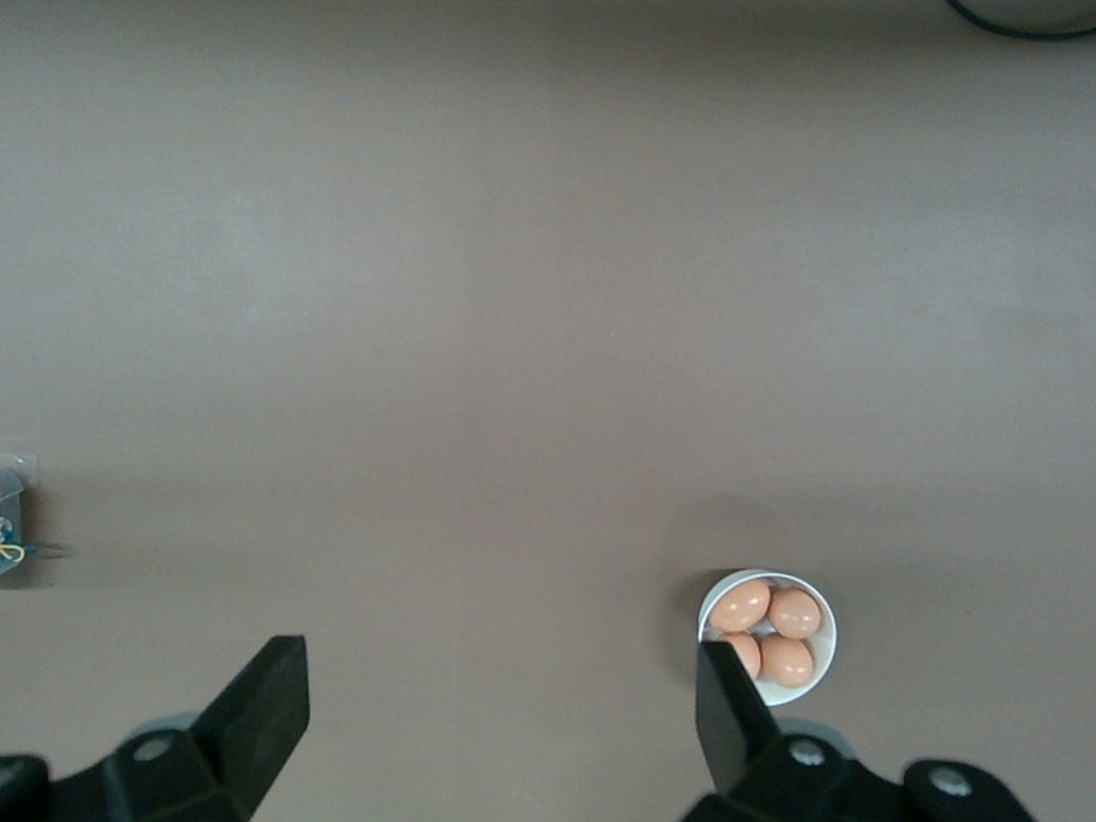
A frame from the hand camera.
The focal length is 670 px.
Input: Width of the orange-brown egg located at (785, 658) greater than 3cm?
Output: yes
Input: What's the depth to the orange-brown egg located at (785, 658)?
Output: approximately 56.3cm
